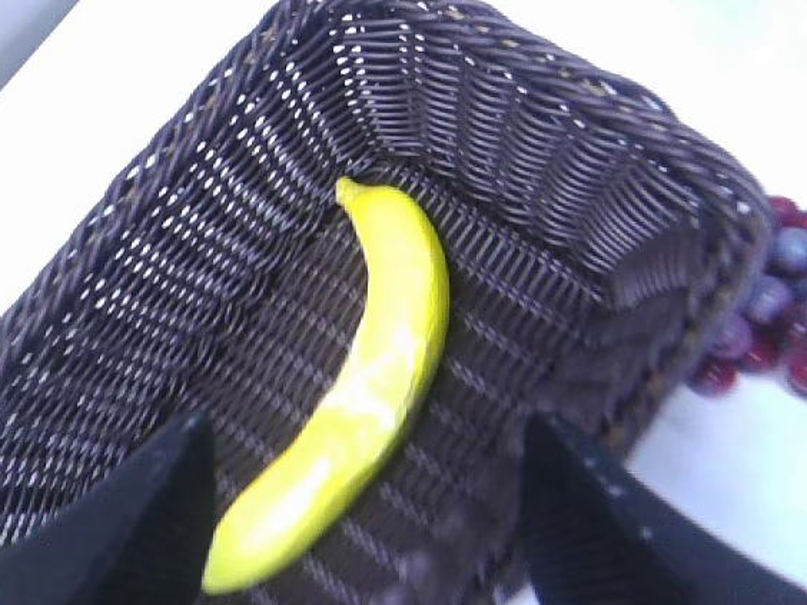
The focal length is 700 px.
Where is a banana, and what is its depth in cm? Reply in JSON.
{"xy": [371, 369], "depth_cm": 29.2}
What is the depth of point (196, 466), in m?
0.110
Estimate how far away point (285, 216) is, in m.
0.323
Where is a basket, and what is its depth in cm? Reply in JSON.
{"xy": [564, 198], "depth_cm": 27.7}
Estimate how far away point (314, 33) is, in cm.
28.2
